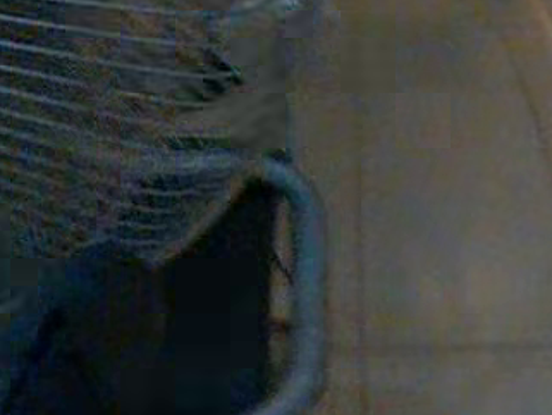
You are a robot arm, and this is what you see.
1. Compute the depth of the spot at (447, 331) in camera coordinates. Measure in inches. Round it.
33 inches
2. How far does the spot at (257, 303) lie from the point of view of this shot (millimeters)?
431 millimeters
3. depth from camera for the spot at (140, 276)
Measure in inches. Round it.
4 inches
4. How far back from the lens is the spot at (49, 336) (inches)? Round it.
3 inches
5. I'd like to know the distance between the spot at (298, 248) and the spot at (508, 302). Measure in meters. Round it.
0.52 meters
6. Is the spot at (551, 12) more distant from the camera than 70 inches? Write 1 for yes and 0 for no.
0
